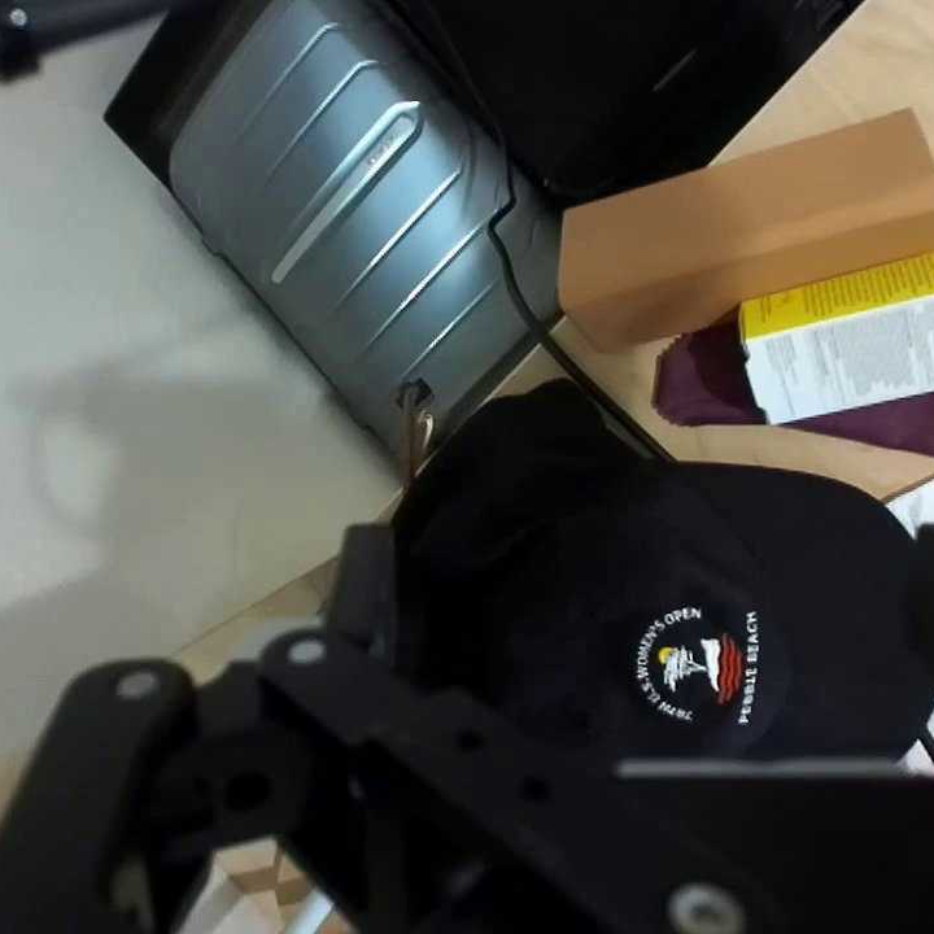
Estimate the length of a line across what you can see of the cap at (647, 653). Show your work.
Physical size: about 14.5 cm
Opposite edges: (609, 757), (718, 464)
Size in the image = sqrt((718 - 609)^2 + (757 - 464)^2) = 313 px
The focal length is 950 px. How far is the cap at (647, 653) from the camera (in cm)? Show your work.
Depth = focal length * physical size / size in the image = 950 * 14.5 / 313 = 44.0 cm
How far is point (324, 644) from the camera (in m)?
0.117
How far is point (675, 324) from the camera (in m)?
0.455
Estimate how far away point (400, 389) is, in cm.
112.6
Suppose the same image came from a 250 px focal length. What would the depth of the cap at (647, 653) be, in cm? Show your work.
Depth = focal length * physical size / size in the image = 250 * 14.5 / 313 = 11.6 cm
